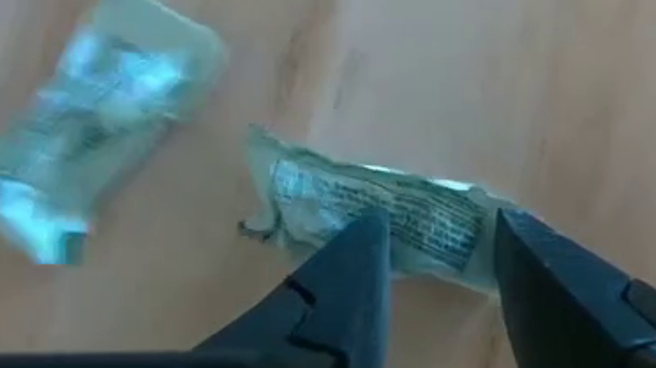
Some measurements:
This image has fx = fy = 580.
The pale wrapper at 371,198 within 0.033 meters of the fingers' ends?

Yes.

